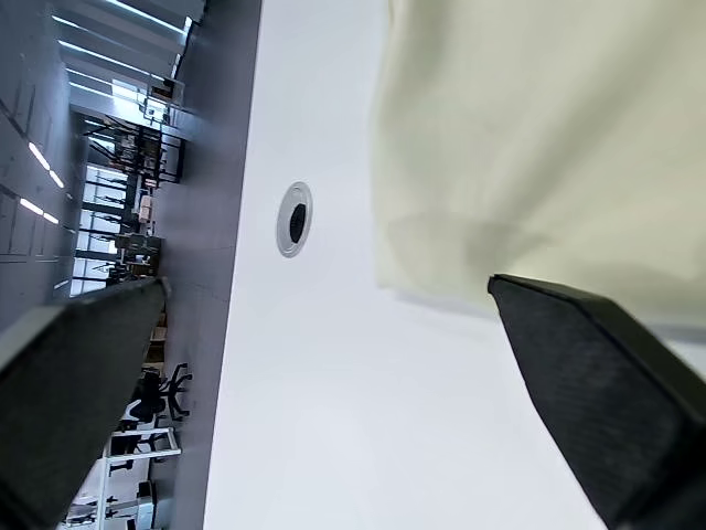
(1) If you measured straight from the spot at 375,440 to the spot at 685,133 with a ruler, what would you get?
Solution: 18.0 centimetres
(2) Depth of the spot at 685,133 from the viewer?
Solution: 9.4 centimetres
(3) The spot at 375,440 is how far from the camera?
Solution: 18.6 centimetres
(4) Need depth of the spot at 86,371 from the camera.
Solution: 6.6 centimetres
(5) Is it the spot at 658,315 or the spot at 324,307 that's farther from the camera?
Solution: The spot at 324,307
